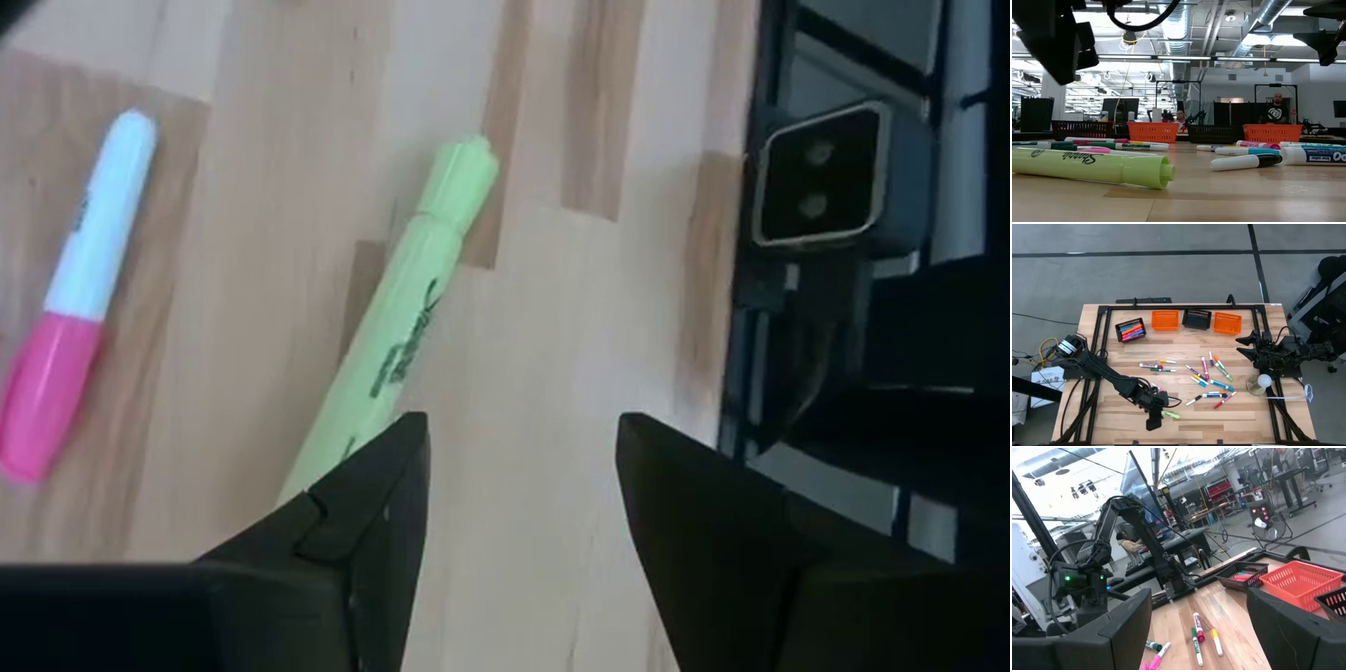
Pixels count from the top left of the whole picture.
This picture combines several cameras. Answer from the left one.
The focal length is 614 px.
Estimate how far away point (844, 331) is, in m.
0.201
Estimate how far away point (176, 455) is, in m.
0.151
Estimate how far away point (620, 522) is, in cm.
20.4
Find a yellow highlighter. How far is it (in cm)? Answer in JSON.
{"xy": [401, 336], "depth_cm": 15.9}
